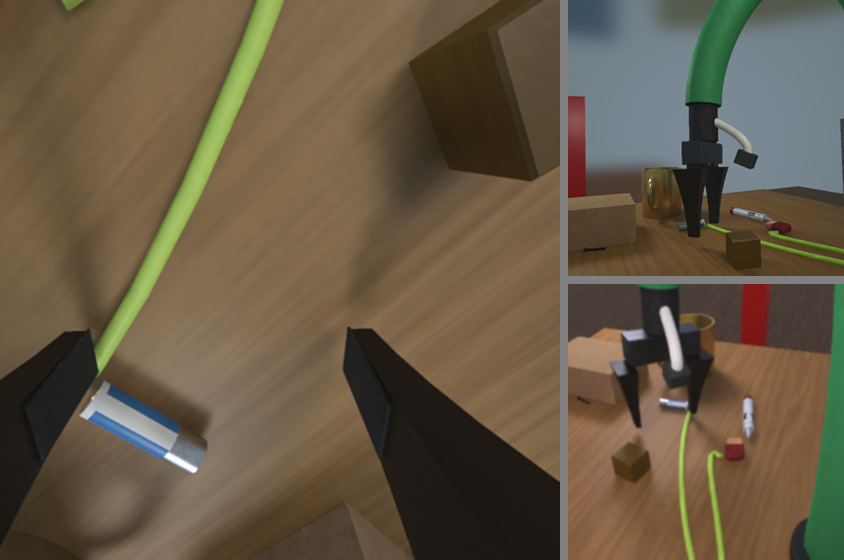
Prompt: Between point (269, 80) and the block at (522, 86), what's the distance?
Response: The Euclidean distance from point (269, 80) to the block at (522, 86) measures 61 millimeters.

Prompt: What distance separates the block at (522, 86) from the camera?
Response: The block at (522, 86) lies at roughly 79 millimeters from the camera.

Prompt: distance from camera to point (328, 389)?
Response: Along the camera's viewing axis, point (328, 389) is 147 millimeters out.

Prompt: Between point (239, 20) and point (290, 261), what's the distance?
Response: Going straight from point (239, 20) to point (290, 261) covers 72 millimeters.

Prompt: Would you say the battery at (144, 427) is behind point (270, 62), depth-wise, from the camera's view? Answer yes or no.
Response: Yes

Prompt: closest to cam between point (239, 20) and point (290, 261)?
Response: Depth-wise, of point (239, 20) and point (290, 261), the nearer is point (239, 20).

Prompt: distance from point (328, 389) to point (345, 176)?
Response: Point (345, 176) lies at a distance from point (328, 389) of about 84 millimeters.

